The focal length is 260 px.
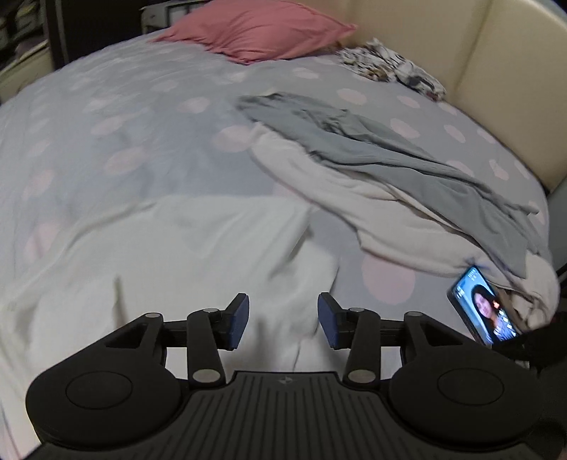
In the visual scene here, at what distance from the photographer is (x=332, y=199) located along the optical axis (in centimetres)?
32.2

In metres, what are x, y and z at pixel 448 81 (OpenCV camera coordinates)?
(0.536, -0.513, 0.641)

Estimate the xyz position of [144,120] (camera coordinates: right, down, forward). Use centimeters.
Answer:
(-27.0, -22.2, 42.0)

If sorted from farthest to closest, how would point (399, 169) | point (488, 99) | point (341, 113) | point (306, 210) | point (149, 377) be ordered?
point (488, 99)
point (341, 113)
point (399, 169)
point (306, 210)
point (149, 377)

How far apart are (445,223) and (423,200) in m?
0.04

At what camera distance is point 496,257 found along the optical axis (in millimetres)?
274

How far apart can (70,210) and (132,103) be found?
31.6 cm

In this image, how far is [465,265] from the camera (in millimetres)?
293

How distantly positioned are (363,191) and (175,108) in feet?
1.29

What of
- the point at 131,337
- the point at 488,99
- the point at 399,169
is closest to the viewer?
the point at 131,337

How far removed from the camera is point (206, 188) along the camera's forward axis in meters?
0.33

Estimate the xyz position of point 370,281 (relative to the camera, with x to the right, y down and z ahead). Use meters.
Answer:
(0.093, 0.050, 0.279)

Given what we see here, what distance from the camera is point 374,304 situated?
0.865 feet

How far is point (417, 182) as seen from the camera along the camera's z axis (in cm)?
31.9

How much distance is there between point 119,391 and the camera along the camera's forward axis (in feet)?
0.15

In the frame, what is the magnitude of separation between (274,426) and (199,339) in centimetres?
4.6

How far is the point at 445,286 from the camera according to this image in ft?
0.94

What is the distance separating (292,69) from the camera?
2.026ft

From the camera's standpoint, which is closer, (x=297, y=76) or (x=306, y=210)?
(x=306, y=210)

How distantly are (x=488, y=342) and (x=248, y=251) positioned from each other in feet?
1.03

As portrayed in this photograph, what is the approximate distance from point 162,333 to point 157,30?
6.290 ft

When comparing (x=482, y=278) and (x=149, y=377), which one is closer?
(x=149, y=377)

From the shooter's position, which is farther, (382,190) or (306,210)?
(382,190)
